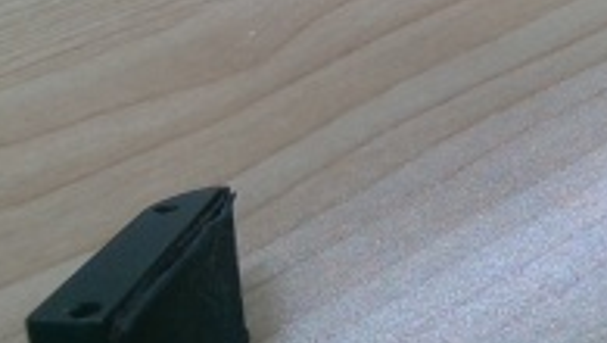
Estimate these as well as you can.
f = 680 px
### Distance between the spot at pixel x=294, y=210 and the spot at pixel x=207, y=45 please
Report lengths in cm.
approx. 4 centimetres

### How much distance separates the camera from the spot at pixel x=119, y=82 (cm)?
approx. 14 centimetres

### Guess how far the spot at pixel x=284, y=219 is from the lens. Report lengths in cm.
approx. 12 centimetres

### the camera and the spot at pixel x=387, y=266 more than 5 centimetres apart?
yes

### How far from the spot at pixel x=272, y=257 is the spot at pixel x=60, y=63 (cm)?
approx. 6 centimetres

